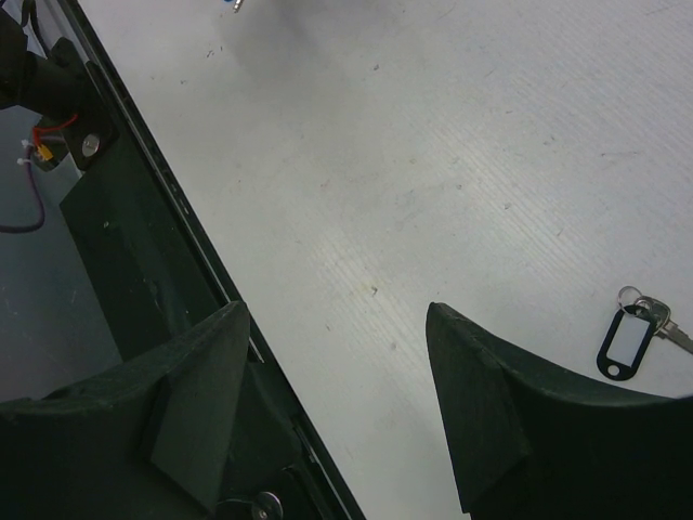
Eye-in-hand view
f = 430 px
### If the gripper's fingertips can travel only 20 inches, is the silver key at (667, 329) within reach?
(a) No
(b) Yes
b

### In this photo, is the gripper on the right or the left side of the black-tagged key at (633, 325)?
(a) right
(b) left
b

